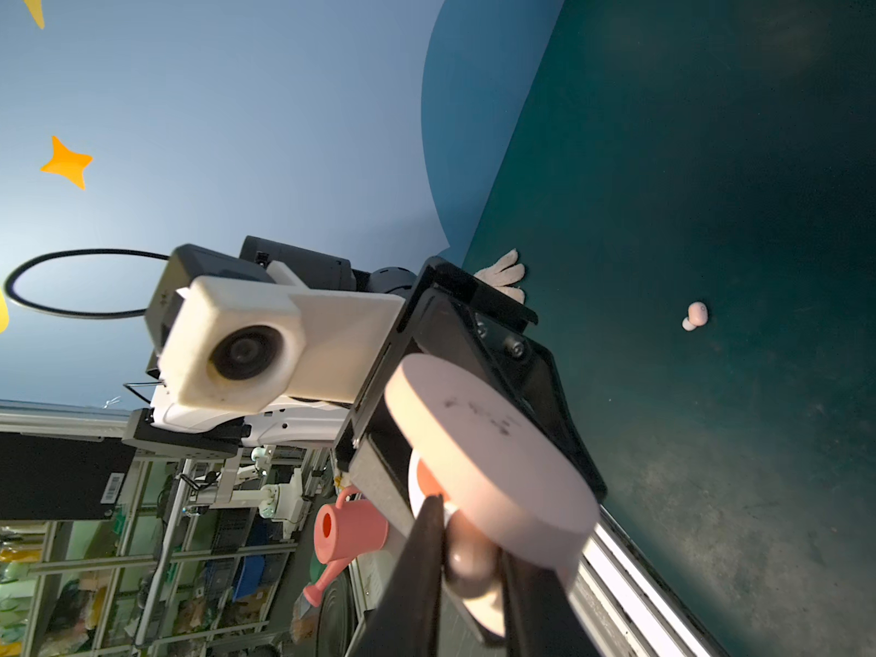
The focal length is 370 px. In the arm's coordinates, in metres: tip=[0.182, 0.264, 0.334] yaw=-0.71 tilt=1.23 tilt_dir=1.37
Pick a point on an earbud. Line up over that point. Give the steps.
Earbud: at (467, 560)
Going straight down, the gripper lands at: (830, 506)
Gap right in the picture ≈ 0.014 m (measured parallel to the ground, though from here the point appears left of the landing spot)
Gap up in the picture ≈ -0.008 m
Picture right, in the arm's axes = (cos(yaw), sin(yaw)) = (cos(-0.71), sin(-0.71)) = (0.758, -0.652)
Picture up, in the arm's axes = (-sin(yaw), cos(yaw)) = (0.652, 0.758)
Move = gap right × picture right + gap up × picture up = 0.014 × (0.758, -0.652) + (-0.008) × (0.652, 0.758) = (0.005, -0.015) m
Goal = tip + move = (0.182, 0.264) + (0.005, -0.015) = (0.187, 0.249) m
Length of the move = √(0.005² + (-0.015)²) = 0.016 m
Lined up already (within 0.02 m)? 0.016 < 0.02, so yes
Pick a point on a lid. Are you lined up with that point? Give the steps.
Lid: at (484, 455)
Going straight down, the gripper lands at: (830, 506)
Gap right in the picture ≈ 0.025 m (measured parallel to the ground, though from here the point appears left of the landing spot)
Gap up in the picture ≈ 0.009 m
Picture right, in the arm's axes = (cos(yaw), sin(yaw)) = (cos(-0.71), sin(-0.71)) = (0.758, -0.652)
Picture up, in the arm's axes = (-sin(yaw), cos(yaw)) = (0.652, 0.758)
Move = gap right × picture right + gap up × picture up = 0.025 × (0.758, -0.652) + 0.009 × (0.652, 0.758) = (0.025, -0.009) m
Goal = tip + move = (0.182, 0.264) + (0.025, -0.009) = (0.207, 0.255) m
Length of the move = √(0.025² + (-0.009)²) = 0.027 m
Lined up (within 0.02 m)? 0.027 ≥ 0.02, so no
